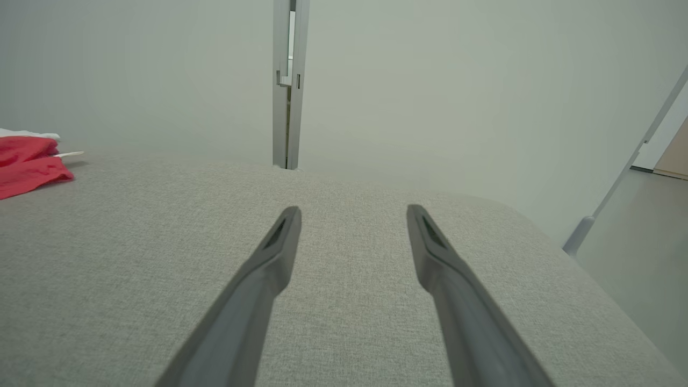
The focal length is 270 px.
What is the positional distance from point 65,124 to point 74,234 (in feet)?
2.667

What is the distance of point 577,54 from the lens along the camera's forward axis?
0.626m

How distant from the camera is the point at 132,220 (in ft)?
0.953

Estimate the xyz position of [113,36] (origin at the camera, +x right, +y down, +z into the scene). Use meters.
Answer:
(-0.592, -0.402, 0.655)

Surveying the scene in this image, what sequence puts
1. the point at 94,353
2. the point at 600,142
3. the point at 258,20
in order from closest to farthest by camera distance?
the point at 94,353 → the point at 258,20 → the point at 600,142

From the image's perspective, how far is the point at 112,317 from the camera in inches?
7.83

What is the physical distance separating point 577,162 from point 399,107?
55.0 centimetres

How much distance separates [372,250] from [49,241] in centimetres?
33.1

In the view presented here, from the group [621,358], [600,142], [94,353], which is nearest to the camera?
[94,353]

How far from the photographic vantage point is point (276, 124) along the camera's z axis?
0.745 meters

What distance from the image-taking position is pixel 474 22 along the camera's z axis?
61.0 cm

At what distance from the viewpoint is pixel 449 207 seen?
0.451m

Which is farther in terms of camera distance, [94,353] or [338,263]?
[338,263]

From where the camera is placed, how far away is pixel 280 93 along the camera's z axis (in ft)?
2.322

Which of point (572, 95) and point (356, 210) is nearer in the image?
point (356, 210)

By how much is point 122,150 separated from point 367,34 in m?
0.575

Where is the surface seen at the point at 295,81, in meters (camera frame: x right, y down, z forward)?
(-0.124, -0.289, 0.692)

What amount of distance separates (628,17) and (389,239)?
0.821 metres

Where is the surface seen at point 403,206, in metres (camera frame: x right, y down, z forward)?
(0.097, 0.023, 0.424)

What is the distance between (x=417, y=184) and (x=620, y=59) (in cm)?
59.0

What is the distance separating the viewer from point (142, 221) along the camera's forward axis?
291 mm

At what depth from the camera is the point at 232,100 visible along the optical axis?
0.719 m

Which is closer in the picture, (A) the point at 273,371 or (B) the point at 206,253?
(A) the point at 273,371
